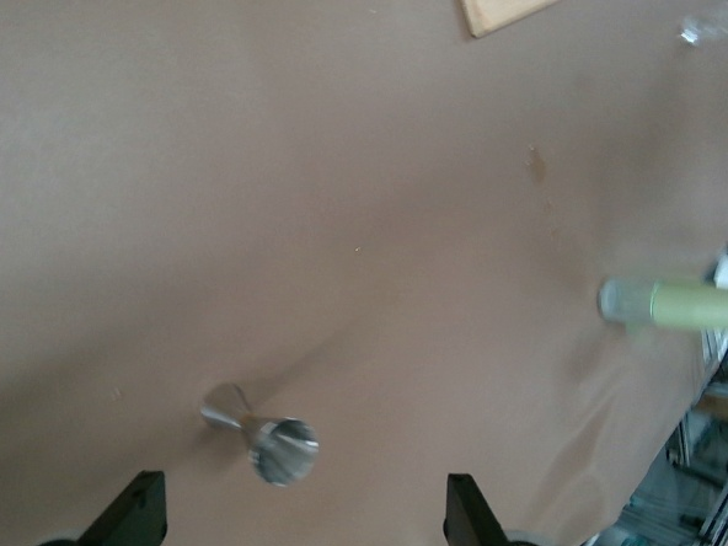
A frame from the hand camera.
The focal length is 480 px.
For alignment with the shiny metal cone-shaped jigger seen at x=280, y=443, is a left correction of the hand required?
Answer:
yep
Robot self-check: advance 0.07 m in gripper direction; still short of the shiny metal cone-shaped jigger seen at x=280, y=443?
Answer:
yep
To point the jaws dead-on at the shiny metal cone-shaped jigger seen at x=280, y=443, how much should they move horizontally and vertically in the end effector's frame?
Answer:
left by 0.031 m, then down by 0.054 m
